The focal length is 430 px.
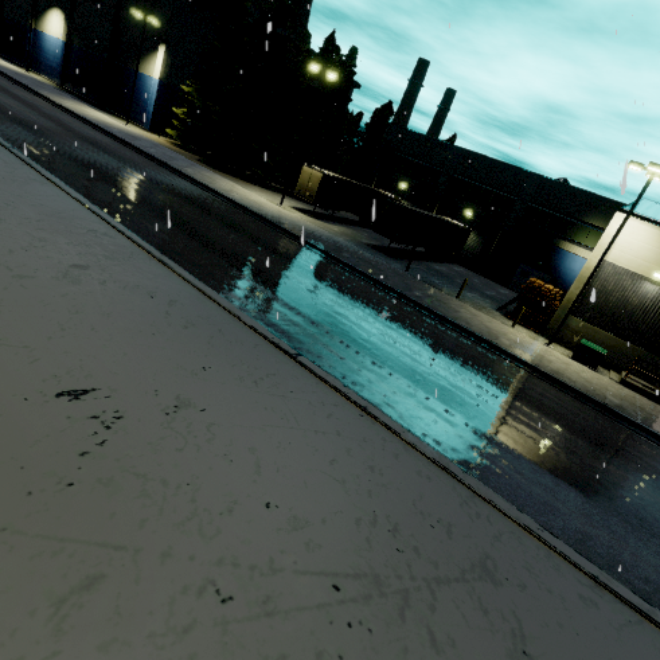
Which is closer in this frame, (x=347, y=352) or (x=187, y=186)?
(x=347, y=352)

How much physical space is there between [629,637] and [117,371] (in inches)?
53.4

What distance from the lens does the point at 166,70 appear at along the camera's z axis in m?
45.0

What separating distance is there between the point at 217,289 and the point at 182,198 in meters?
12.7

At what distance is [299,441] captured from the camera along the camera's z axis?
3.73ft

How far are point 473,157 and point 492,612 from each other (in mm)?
45853

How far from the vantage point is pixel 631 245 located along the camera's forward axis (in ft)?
74.5

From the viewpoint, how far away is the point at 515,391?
15.3 meters

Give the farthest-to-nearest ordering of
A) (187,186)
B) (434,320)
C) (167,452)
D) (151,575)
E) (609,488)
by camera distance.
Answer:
(187,186) > (434,320) > (609,488) > (167,452) > (151,575)

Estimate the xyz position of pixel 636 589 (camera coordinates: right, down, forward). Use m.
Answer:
(5.78, 4.89, 7.85)

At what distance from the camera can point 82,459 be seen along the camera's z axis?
2.80 feet

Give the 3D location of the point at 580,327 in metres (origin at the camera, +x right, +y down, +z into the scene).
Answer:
(14.59, -0.15, 24.50)

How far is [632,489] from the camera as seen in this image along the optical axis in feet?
37.9

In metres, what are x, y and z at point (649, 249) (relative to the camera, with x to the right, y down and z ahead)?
(17.03, -4.27, 22.25)

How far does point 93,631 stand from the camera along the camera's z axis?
60cm

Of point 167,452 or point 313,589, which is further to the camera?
point 167,452

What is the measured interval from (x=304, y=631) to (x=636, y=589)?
10217 mm

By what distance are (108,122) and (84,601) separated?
4771 centimetres

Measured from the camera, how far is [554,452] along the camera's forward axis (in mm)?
11925

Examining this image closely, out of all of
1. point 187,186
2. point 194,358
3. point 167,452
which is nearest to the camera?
point 167,452

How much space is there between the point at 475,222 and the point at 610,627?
44664 mm

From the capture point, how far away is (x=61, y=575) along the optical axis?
0.65m

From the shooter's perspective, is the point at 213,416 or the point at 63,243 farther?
the point at 63,243
